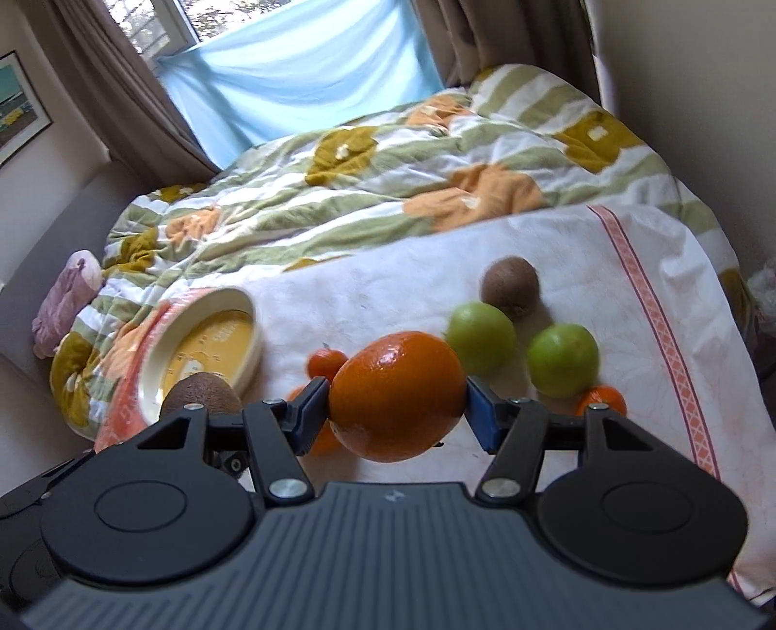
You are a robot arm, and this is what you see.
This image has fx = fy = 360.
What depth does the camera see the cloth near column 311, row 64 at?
Roughly 126.4 cm

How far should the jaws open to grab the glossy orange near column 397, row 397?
Roughly 5.1 cm

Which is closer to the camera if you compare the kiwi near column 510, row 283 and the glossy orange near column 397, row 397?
The glossy orange

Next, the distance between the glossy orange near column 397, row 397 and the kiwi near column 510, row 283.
Roughly 19.3 cm

